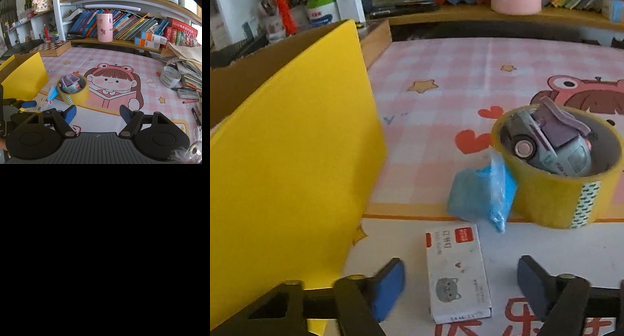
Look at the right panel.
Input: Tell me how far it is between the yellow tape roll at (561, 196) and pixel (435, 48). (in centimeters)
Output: 35 centimeters
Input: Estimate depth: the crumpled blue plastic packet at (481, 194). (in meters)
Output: 0.15 meters
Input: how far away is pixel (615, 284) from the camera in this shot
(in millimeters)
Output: 129 millimeters
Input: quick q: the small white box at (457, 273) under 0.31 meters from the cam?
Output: Yes
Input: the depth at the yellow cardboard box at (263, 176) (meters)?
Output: 0.11 meters
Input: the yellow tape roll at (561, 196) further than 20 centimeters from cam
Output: No
